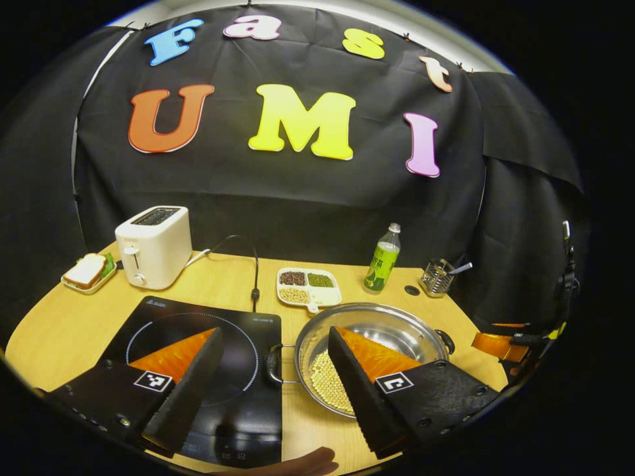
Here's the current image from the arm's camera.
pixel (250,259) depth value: 59.5 centimetres
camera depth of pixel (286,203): 68.0 centimetres
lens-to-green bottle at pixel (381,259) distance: 49.4 centimetres
